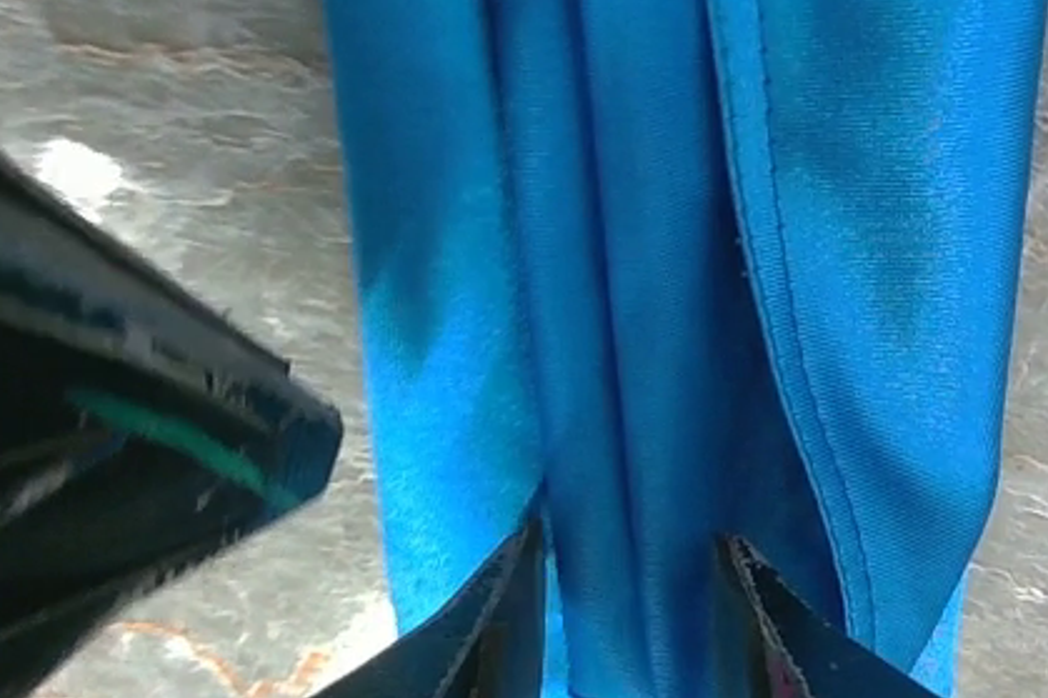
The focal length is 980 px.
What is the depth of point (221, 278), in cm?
14.2
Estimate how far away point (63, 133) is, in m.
0.131
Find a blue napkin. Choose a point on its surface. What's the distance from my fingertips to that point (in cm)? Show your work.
Where the fingertips would meet: pixel (625, 557), depth: about 14.9 cm
Blue napkin: pixel (689, 78), depth: about 12.2 cm
Forward = object depth - fingertip depth = 12.2 - 14.9 = -2.7 cm
Right of the fingertips: about 0.8 cm
Down from the fingertips: about -6.4 cm
Total distance = sqrt(forward^2 + right^2 + down^2) = sqrt((-2.7)^2 + 0.8^2 + (-6.4)^2) = 7.0 cm
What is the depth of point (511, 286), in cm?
13.5
